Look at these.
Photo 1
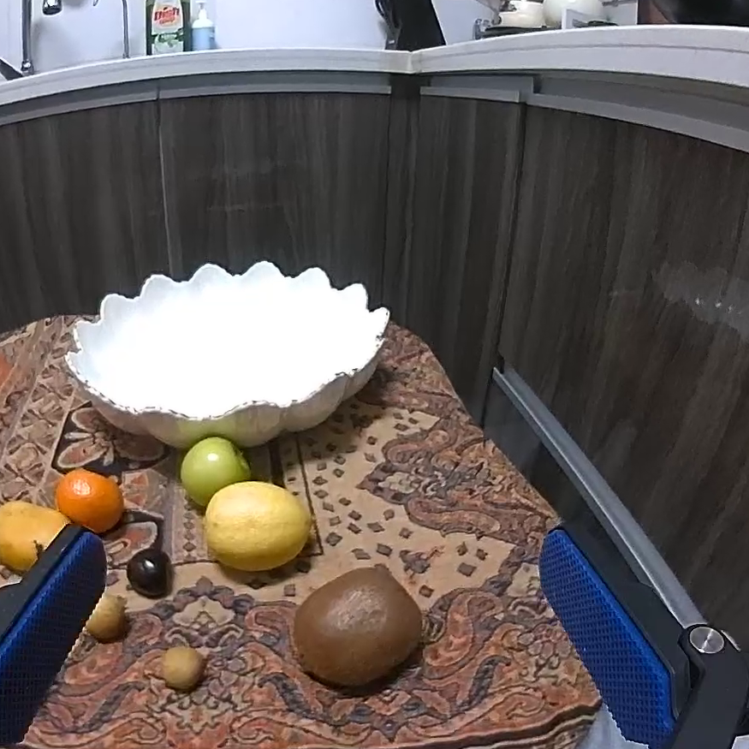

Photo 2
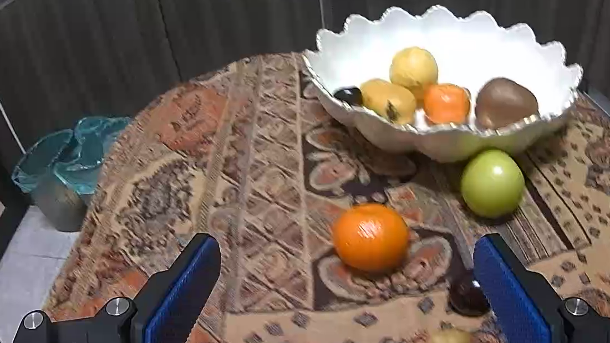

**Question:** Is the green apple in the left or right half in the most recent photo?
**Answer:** Right.

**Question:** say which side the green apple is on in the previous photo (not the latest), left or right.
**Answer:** Left.

